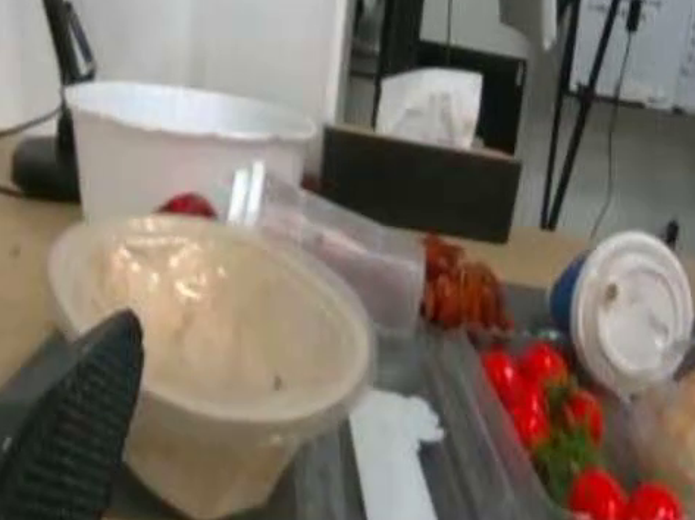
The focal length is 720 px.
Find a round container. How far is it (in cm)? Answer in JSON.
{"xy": [150, 140], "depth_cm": 52.3}
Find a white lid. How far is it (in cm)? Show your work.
Location: (631, 316)
Endpoints: (570, 314), (692, 314)
Size in the image = 692 − 570 = 122 px
Physical size ≈ 8.3 cm
Depth = focal length × physical size / size in the image = 720 × 8.3 / 122 = 49.0 cm
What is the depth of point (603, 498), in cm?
32.8
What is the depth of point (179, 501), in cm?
29.6
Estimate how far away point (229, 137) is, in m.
0.534
